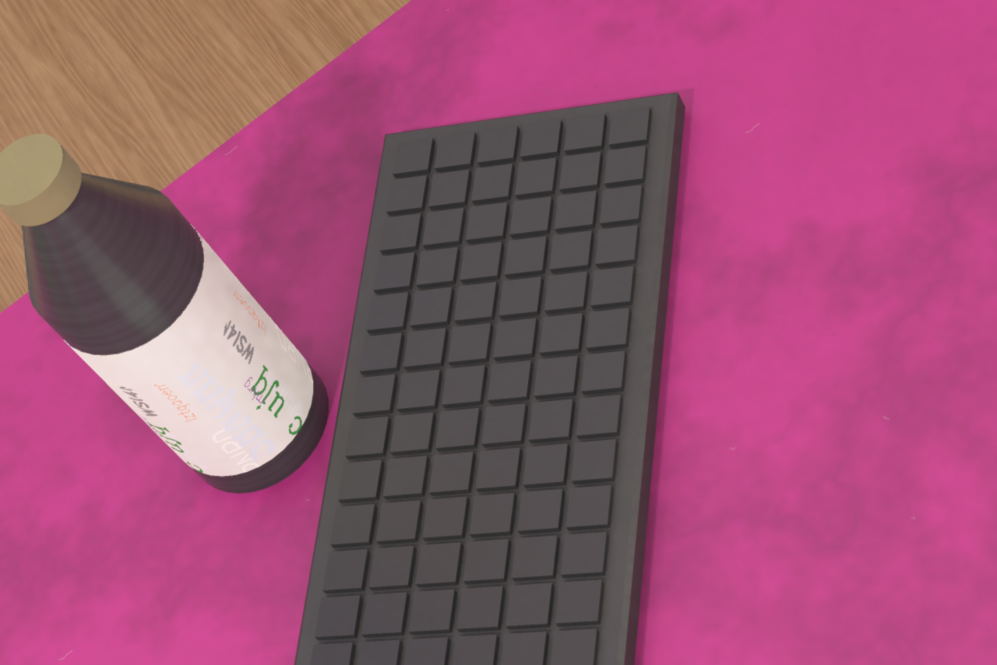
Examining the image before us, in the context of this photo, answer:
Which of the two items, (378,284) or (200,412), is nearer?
(200,412)

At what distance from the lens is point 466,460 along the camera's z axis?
0.886 m

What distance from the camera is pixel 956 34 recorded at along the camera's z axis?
0.928 m

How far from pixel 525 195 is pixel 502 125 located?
0.042 meters

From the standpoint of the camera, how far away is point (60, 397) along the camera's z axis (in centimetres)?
100.4

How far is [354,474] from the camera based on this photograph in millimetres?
902

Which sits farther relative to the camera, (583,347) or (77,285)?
(583,347)

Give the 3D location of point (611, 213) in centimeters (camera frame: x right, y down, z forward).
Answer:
(4.4, -4.6, 92.3)

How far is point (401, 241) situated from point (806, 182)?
165 millimetres

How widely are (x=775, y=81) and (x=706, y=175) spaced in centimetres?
5.0

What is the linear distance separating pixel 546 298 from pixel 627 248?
0.037 m

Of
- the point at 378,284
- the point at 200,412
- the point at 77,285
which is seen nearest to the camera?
the point at 77,285

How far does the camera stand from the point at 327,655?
2.833 ft

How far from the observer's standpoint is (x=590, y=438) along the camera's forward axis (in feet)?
2.868

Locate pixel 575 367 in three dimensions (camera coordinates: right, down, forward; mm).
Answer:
(29, 13, 890)

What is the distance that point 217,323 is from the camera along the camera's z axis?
870 mm

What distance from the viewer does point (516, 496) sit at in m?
0.872
